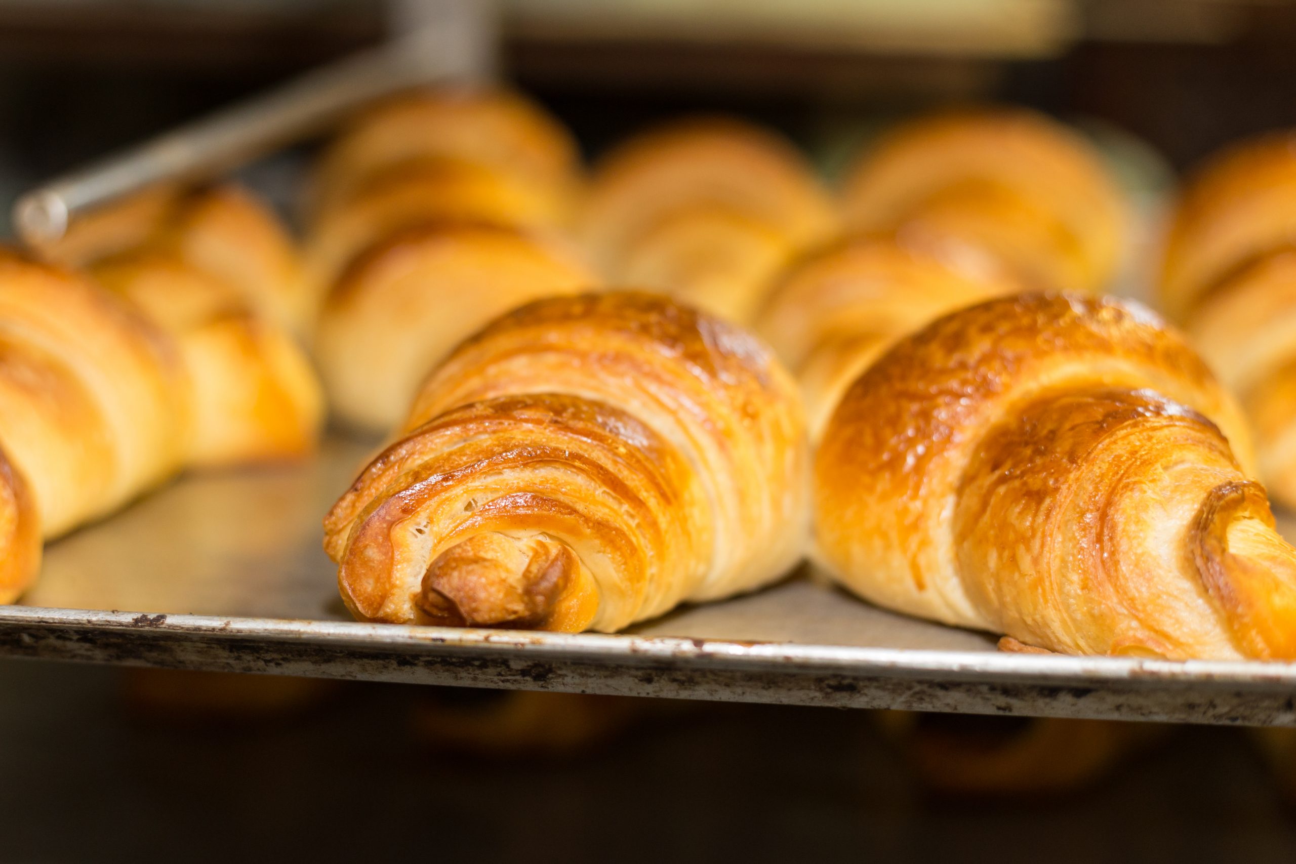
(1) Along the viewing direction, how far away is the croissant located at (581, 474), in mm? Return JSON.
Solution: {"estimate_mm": 373}
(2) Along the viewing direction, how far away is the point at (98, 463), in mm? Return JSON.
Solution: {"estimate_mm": 444}
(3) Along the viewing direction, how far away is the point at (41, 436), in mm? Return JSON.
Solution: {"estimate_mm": 424}
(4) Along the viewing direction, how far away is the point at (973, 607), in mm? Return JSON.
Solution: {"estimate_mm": 392}
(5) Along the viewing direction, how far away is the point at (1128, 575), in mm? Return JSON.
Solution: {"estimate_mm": 358}
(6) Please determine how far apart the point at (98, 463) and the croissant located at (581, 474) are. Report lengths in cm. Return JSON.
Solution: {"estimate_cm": 13.1}
